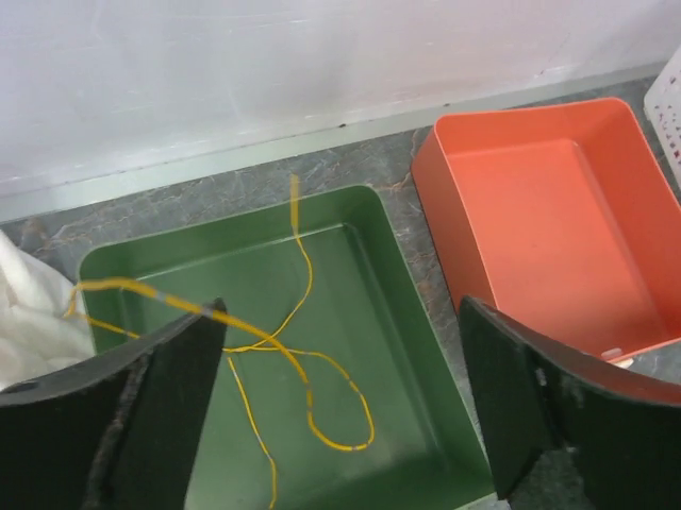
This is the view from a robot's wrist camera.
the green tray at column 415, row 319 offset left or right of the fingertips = 46 millimetres to the right
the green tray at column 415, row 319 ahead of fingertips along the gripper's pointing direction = 59 millimetres
